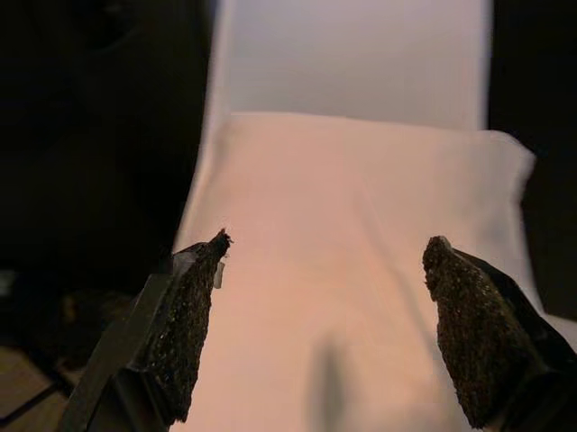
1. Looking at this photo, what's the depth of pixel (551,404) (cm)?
6.9
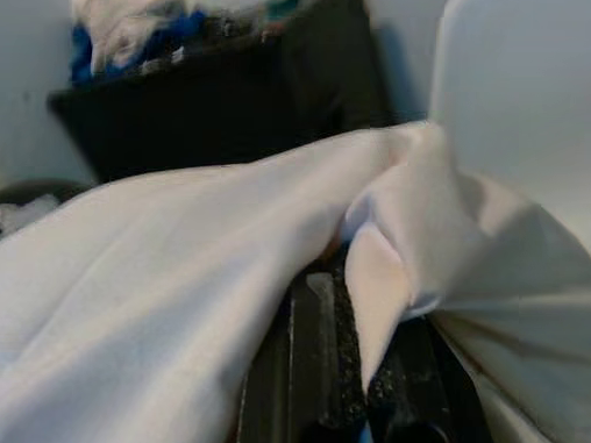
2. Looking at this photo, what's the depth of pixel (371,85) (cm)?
81.6
